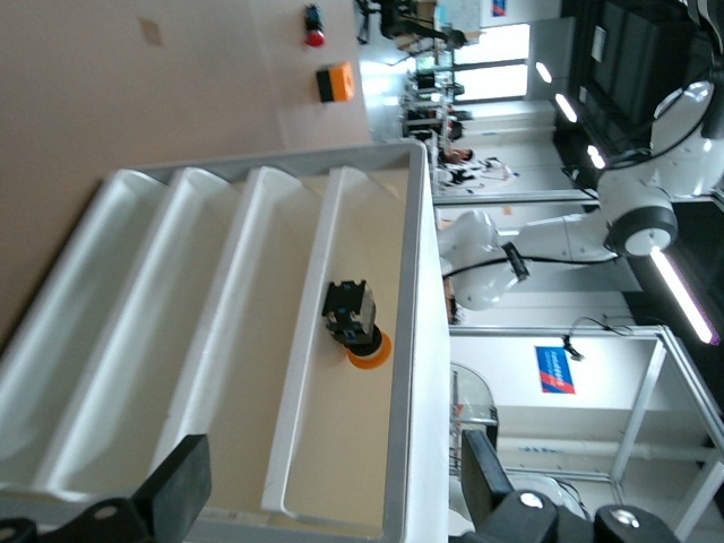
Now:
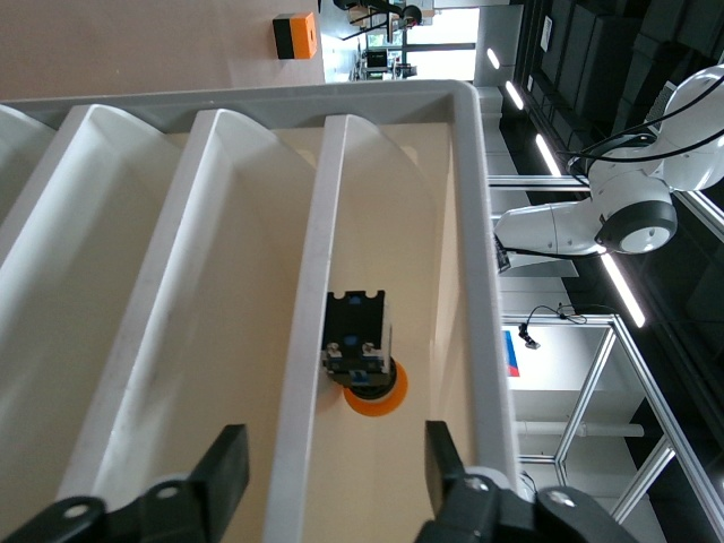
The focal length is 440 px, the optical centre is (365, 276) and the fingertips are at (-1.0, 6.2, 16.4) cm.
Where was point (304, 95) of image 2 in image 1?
[318, 155]
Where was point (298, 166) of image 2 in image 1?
[316, 201]
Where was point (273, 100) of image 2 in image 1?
[298, 159]
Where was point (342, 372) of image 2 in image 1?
[339, 333]
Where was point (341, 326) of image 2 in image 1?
[336, 301]
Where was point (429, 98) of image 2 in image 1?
[396, 155]
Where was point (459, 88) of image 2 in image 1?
[414, 148]
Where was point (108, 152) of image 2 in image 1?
[196, 197]
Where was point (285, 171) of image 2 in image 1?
[307, 204]
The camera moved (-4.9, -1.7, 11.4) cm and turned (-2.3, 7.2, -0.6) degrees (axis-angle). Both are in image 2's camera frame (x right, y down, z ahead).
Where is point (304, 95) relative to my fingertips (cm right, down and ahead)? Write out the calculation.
In image 1: (318, 155)
Lens distortion: small
With the camera's turn undone = (318, 155) rotated by (2.3, -7.2, 0.6) degrees = (261, 132)
Parallax in x = 261 - 304 = -43 px
Pixels from centre = 261 - 365 = -104 px
Depth = (focal length × move right - pixels from centre × move ahead) / parallax = (440 × (-4.9) - (-104) × 11.4) / (-43) = (-2156 - (-1185.6)) / (-43) = -970.4 / (-43) = 22.6 cm
Right of the camera = (x - centre x) × depth / focal length = (304 - 365) × 22.6 / 440 = -3.1 cm
Down from the camera = (y - centre y) × depth / focal length = (95 - 276) × 22.6 / 440 = -9.3 cm
From the fingertips = (right, down, depth) - fingertips = (-3.1, -9.3, 22.6) - (-1.0, 6.2, 16.4) = (-2.1, -15.5, 6.2) cm
If I closed now, would that point be between the fingertips? no
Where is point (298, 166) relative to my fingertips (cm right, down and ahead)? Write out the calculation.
In image 1: (316, 201)
Lens distortion: small
With the camera's turn undone = (316, 201) rotated by (2.3, -7.2, 0.6) degrees = (259, 180)
Parallax in x = 259 - 298 = -39 px
Pixels from centre = 259 - 365 = -106 px
Depth = (focal length × move right - pixels from centre × move ahead) / parallax = (440 × (-4.9) - (-106) × 11.4) / (-39) = (-2156 - (-1208.4)) / (-39) = -947.6 / (-39) = 24.3 cm
Right of the camera = (x - centre x) × depth / focal length = (298 - 365) × 24.3 / 440 = -3.7 cm
Down from the camera = (y - centre y) × depth / focal length = (166 - 276) × 24.3 / 440 = -6.1 cm
From the fingertips = (right, down, depth) - fingertips = (-3.7, -6.1, 24.3) - (-1.0, 6.2, 16.4) = (-2.7, -12.3, 7.9) cm
If I closed now, would that point be between the fingertips? no
